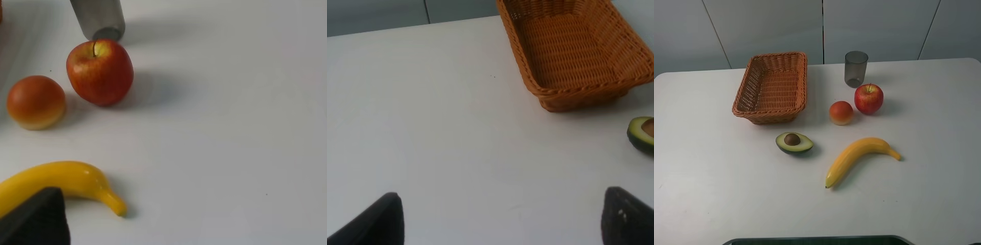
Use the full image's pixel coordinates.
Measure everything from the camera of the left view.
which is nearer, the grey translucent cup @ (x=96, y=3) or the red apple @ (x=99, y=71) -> red apple
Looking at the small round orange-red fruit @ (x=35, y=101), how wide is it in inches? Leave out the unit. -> 2.5
